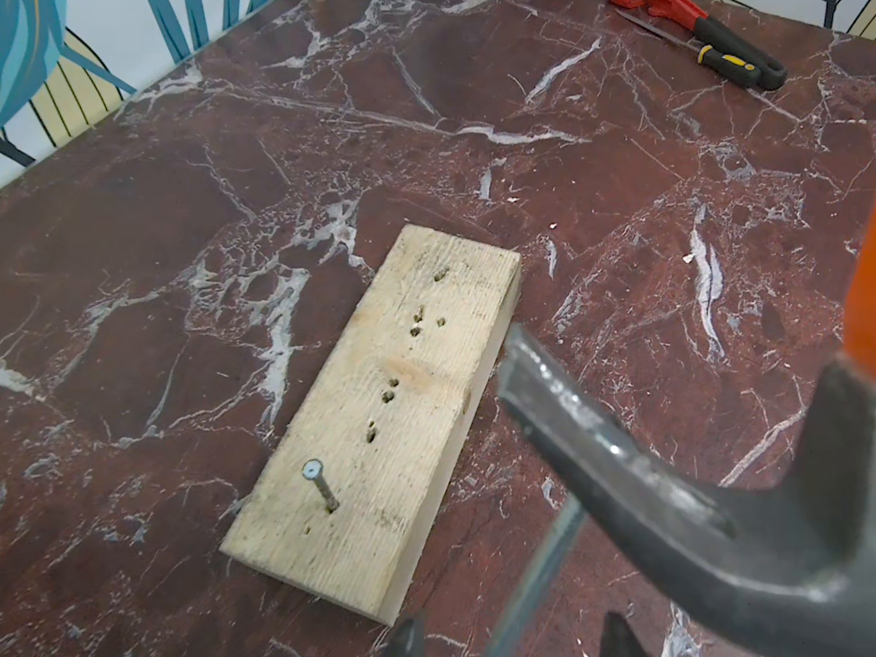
the nail at [312, 471] left-right relation to gripper ... Left
the board at [389, 404] left-right relation to gripper ... Left
fingertip plane to the nail at [312, 471] ... 4 in
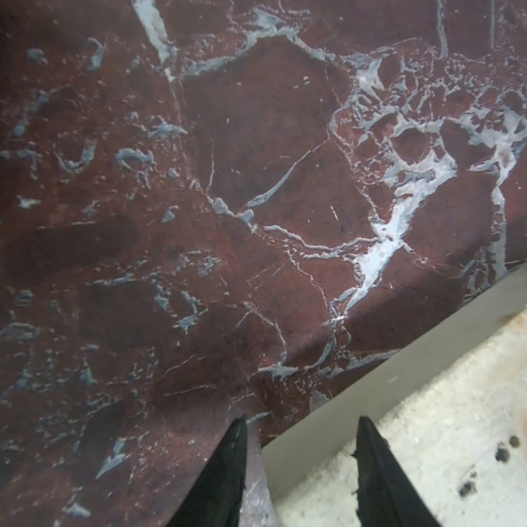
the pale wooden board at [490, 399] left-right relation to gripper ... Right
fingertip plane to the pale wooden board at [490, 399] ... 1 in
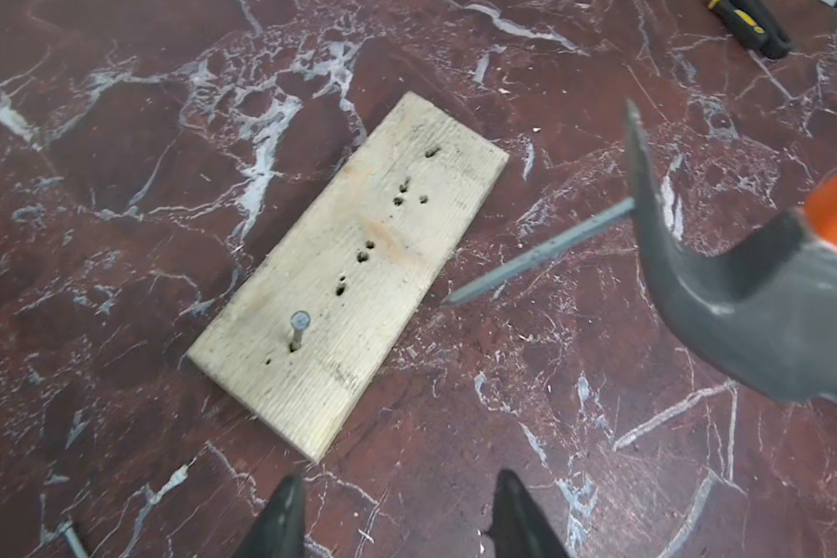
the board at [352, 268] left-right relation to gripper ... Left
fingertip plane to the hammer at [777, 308] ... 1 in
